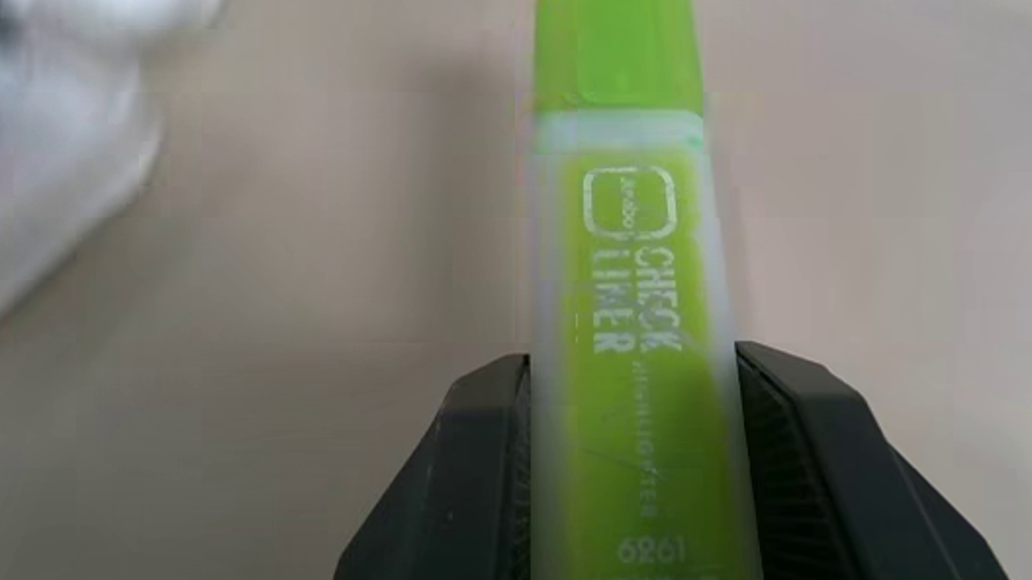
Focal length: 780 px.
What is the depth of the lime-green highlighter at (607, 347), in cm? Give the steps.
True span ≈ 2.1 cm
Edge pixels: (539, 350), (732, 343)
Span in pixels = √((732 - 539)² + (350 - 343)²) = 193 px
Distance from the camera = focal length × true span / span in pixels = 780 × 2.1 / 193 = 8.5 cm
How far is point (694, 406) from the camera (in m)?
0.08
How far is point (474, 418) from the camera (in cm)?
7.2
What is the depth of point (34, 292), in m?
0.13
